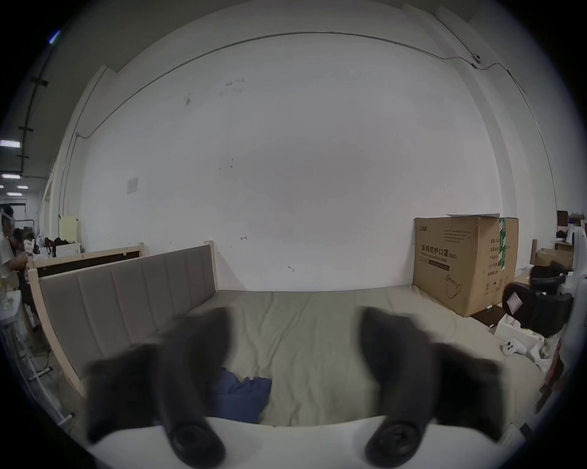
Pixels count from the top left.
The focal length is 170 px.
Tell me the distance from the camera to the surface at [168, 268]. Answer in inches. Just the number. 28.7
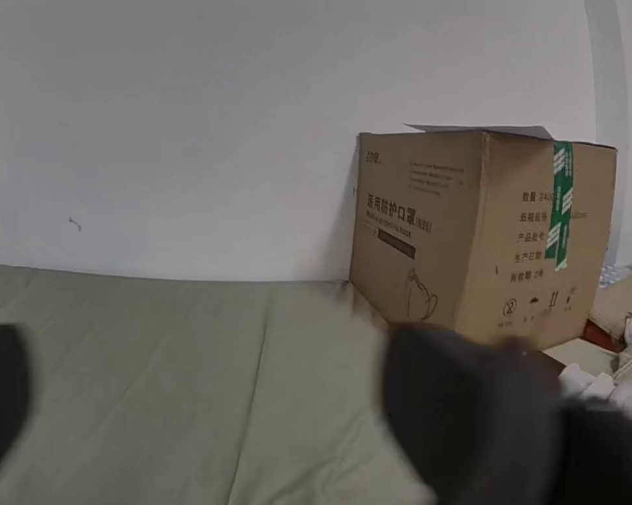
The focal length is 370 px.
Tell me the distance from the camera to the surface at [251, 48]. Answer in inches. Just the number. 39.7
